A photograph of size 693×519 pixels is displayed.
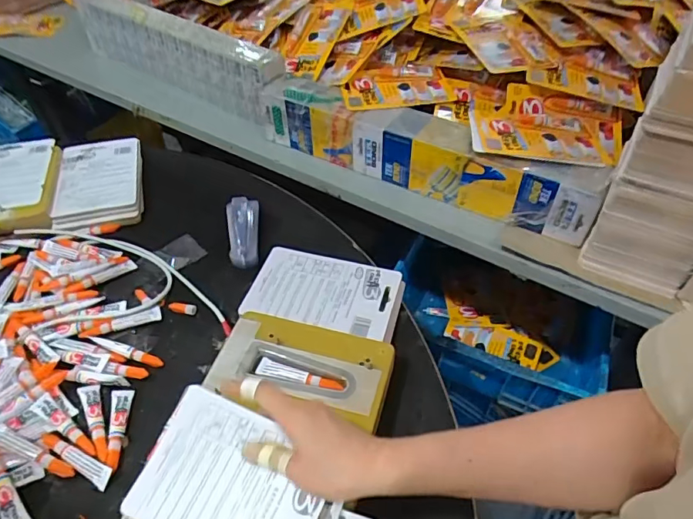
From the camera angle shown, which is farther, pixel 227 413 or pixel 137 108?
pixel 137 108

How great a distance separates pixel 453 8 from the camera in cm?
95.2

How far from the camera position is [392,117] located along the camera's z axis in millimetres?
737

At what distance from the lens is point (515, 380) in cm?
78.4

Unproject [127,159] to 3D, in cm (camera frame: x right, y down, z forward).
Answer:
(-35.0, -16.0, 78.1)

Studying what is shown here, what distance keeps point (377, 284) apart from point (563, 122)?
39.8 centimetres

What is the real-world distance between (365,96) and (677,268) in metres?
0.51

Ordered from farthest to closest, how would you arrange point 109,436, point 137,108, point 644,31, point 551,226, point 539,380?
point 137,108 → point 644,31 → point 539,380 → point 551,226 → point 109,436

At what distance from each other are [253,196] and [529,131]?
0.41 meters

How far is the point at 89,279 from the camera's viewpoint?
61.5 centimetres

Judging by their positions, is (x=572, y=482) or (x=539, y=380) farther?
(x=539, y=380)

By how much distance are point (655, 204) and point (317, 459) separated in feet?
1.55

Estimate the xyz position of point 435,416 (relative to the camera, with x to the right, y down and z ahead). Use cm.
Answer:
(9.1, 16.0, 49.6)

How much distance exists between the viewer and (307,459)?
13.82 inches

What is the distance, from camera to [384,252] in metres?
1.13

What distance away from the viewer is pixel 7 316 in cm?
56.1

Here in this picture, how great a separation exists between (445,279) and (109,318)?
0.65 m

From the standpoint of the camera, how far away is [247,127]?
0.91 meters

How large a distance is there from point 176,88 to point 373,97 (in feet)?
1.39

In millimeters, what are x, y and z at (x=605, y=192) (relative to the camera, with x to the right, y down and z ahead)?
(309, -80, 582)

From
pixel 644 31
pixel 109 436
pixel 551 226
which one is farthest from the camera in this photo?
pixel 644 31

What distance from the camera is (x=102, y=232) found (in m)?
0.70

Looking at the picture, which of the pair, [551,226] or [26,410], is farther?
[551,226]
